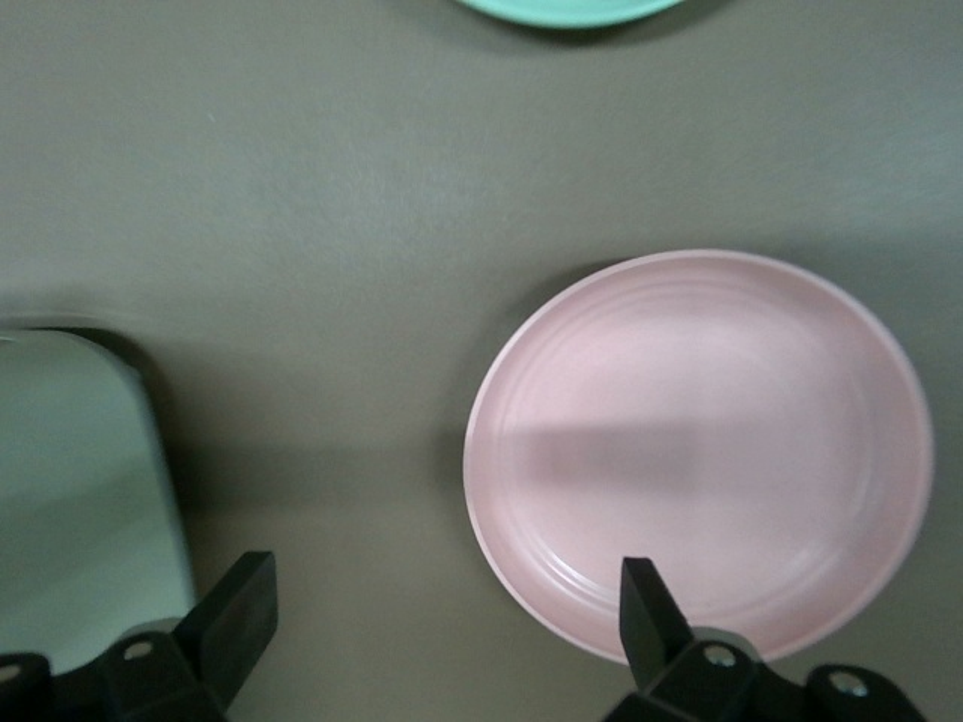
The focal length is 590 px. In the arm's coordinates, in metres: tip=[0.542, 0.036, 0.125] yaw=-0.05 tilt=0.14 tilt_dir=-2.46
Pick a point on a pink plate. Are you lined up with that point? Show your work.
Pink plate: at (700, 452)
Spot straight below the gripper: (490, 453)
Error right in the image ≈ 0.101 m
Error up in the image ≈ -0.001 m
Image right, in the arm's axes = (cos(yaw), sin(yaw)) = (cos(-0.05), sin(-0.05)) = (0.999, -0.050)
Image up, in the arm's axes = (-sin(yaw), cos(yaw)) = (0.050, 0.999)
Move = error right × image right + error up × image up = 0.101 × (0.999, -0.050) + (-0.001) × (0.050, 0.999) = (0.101, -0.006) m
Target = tip + move = (0.542, 0.036) + (0.101, -0.006) = (0.643, 0.030) m
Length of the move = √(0.101² + (-0.006)²) = 0.101 m
Lined up (within 0.02 m)? 0.101 ≥ 0.02, so no
